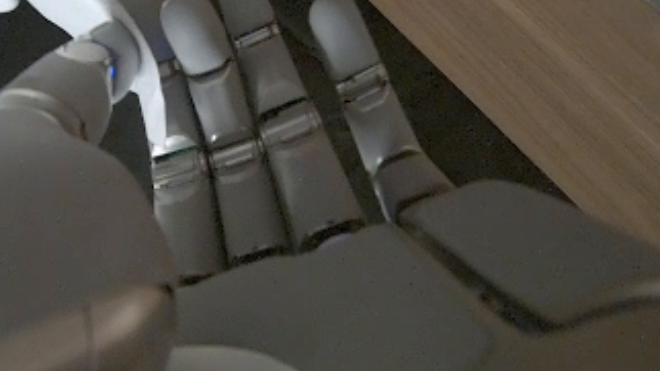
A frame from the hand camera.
please estimate depth for the point at (x=501, y=74)
Answer in a sentence.
From where the picture was taken, the point at (x=501, y=74) is about 438 millimetres away.
I'm wondering how far the point at (x=583, y=35) is from the point at (x=23, y=5). Answer in a sentence.
As the crow flies, the point at (x=23, y=5) to the point at (x=583, y=35) is 618 millimetres.
Is the point at (x=583, y=35) located more distant from the camera compared to the point at (x=1, y=66)? Write 1 for yes and 0 for no.
0
Less than 900 millimetres from the camera: is that where the point at (x=579, y=115) is? Write 1 for yes and 0 for no.
1
How far apart, point to point, are the point at (x=314, y=76) and the point at (x=581, y=33)? Answer in a sentence.
The point at (x=314, y=76) and the point at (x=581, y=33) are 261 millimetres apart.
which of the point at (x=581, y=33) and the point at (x=23, y=5) does the camera see from farther away
Answer in a sentence.
Of the point at (x=581, y=33) and the point at (x=23, y=5), the more remote from the camera is the point at (x=23, y=5).
what is distance between the point at (x=1, y=66) and the point at (x=579, y=115)
Answer in a sentence.
The point at (x=1, y=66) and the point at (x=579, y=115) are 645 millimetres apart.
Quick one: depth of the point at (x=314, y=76)? Answer in a sentence.
From the lens, the point at (x=314, y=76) is about 529 millimetres away.
